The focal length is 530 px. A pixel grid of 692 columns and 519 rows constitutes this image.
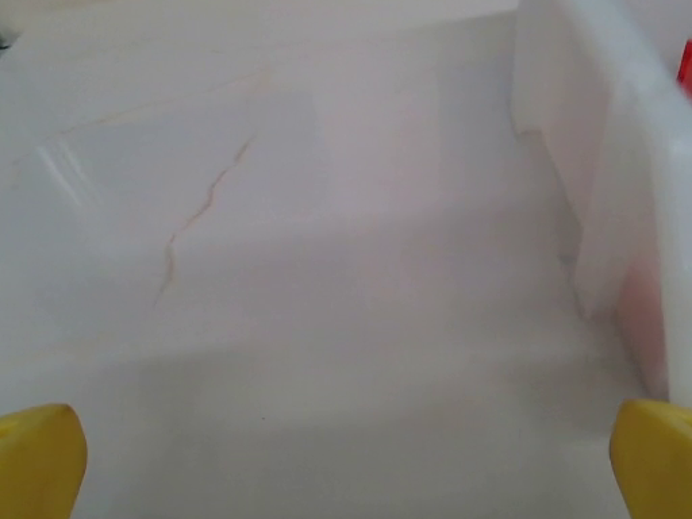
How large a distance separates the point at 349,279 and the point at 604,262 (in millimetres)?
82

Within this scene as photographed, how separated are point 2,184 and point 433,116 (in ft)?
0.737

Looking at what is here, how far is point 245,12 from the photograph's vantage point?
0.357 m

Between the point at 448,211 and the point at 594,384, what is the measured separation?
0.264 ft

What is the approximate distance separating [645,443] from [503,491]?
0.196 feet

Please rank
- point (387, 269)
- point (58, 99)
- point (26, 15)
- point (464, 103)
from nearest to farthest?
point (387, 269) < point (464, 103) < point (58, 99) < point (26, 15)

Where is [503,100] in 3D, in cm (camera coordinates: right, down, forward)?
(7.3, -7.3, 24.3)

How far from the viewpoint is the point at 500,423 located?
5.85 inches

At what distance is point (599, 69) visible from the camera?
5.17 inches

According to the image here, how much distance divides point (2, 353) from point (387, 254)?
0.148 meters

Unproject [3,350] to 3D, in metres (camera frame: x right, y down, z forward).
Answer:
(-0.129, 0.034, 0.197)

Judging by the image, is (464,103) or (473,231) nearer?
(473,231)

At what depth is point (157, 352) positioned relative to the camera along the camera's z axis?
0.184 metres

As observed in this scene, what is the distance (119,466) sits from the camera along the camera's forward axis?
0.160 meters

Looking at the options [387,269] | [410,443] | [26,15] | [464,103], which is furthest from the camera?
[26,15]

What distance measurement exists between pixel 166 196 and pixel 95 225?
3.4 centimetres

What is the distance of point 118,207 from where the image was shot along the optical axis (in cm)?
24.1

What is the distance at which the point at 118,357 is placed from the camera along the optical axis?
0.186 m

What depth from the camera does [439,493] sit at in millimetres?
140

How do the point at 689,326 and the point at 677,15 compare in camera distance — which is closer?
the point at 689,326

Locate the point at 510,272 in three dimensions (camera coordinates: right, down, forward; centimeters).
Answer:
(5.5, 0.4, 18.0)

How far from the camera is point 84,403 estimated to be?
0.578ft
